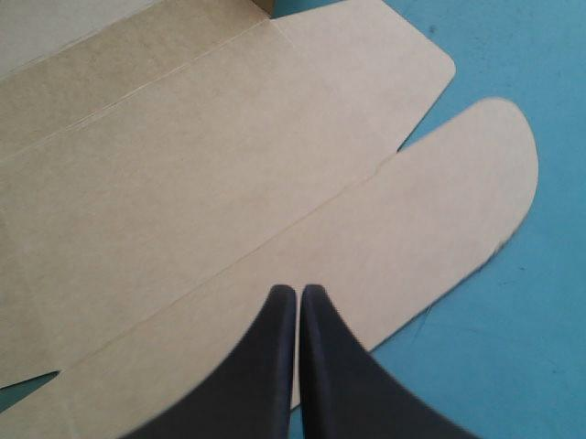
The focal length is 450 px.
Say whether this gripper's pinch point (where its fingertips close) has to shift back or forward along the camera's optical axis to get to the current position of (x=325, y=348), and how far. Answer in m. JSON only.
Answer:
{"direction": "back", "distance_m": 0.036}

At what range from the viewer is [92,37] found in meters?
0.419

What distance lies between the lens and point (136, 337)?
0.955ft

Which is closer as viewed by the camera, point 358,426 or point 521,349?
point 358,426

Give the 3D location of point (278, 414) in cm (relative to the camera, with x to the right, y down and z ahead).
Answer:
(-0.2, 3.1, 6.5)

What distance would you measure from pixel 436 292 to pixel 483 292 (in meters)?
0.031

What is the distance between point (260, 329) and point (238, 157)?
0.266m

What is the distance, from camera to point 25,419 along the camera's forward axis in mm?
273

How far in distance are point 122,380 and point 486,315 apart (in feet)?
0.758

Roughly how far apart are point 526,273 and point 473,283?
1.39 inches

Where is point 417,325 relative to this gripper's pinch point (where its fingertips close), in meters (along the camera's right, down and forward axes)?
(0.079, 0.049, 0.167)

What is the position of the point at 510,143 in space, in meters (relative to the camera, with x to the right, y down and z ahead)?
(0.167, -0.042, 0.349)

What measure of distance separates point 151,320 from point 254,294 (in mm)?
68

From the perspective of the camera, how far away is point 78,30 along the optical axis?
0.425 metres

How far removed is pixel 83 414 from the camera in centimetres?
27.2

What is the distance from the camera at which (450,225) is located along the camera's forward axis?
318 mm

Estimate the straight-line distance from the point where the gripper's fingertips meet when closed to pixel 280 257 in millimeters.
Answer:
189

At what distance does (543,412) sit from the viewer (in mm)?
262

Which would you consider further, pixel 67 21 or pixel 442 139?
pixel 67 21

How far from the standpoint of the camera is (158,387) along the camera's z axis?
27.6 cm

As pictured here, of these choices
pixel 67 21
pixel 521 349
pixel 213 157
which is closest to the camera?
pixel 521 349

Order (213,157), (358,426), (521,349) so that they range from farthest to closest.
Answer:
(213,157)
(521,349)
(358,426)

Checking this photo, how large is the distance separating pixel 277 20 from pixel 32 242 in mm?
277

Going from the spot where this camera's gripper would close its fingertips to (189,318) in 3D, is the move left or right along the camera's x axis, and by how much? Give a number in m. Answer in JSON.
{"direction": "left", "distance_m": 0.068}

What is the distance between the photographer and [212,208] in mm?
330

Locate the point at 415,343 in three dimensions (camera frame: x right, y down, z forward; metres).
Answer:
(0.077, 0.091, 0.284)

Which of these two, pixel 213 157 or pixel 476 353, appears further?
pixel 213 157
